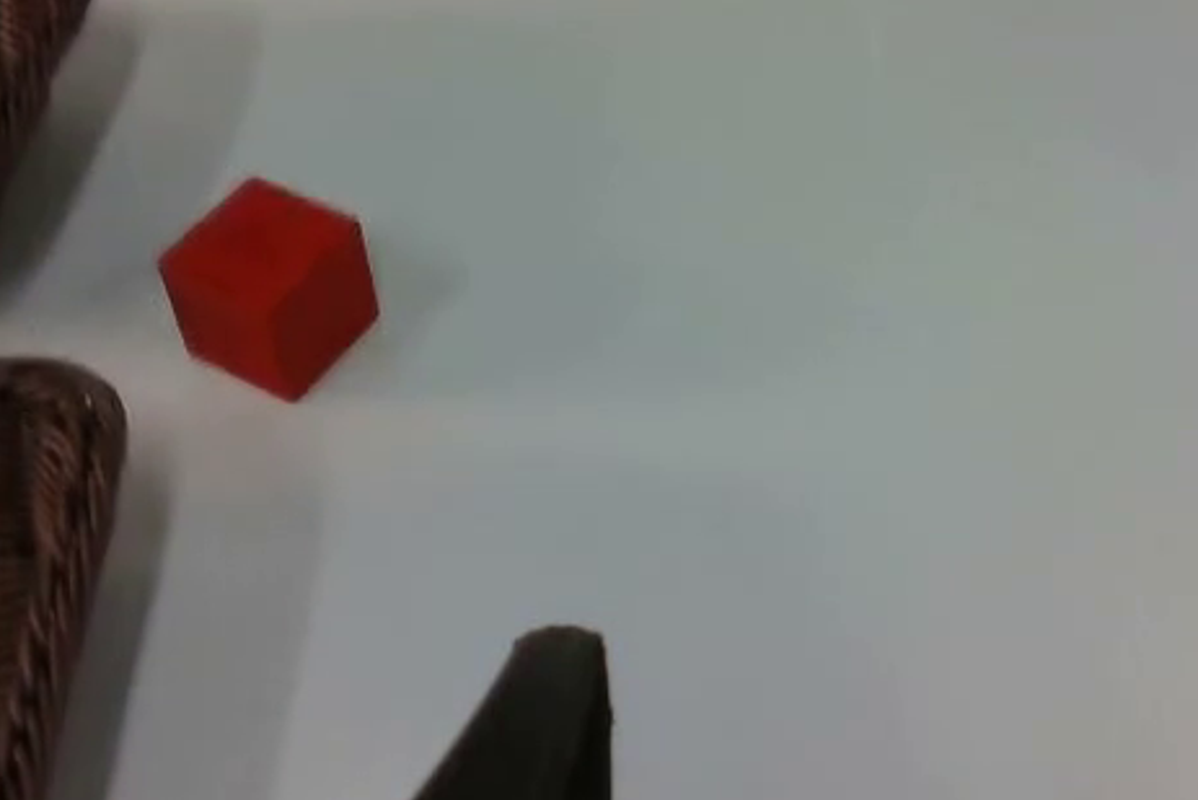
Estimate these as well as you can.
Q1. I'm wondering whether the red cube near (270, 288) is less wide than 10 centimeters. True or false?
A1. true

